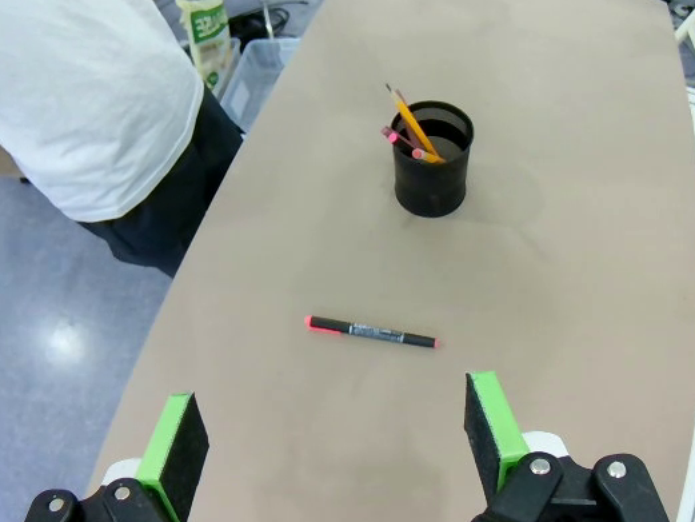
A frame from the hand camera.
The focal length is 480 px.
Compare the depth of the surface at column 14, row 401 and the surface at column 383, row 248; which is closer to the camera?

the surface at column 383, row 248

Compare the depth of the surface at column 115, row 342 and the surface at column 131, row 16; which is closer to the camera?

the surface at column 131, row 16

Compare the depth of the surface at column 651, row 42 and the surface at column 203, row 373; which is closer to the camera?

the surface at column 203, row 373

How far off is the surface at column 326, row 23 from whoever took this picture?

70.7 cm

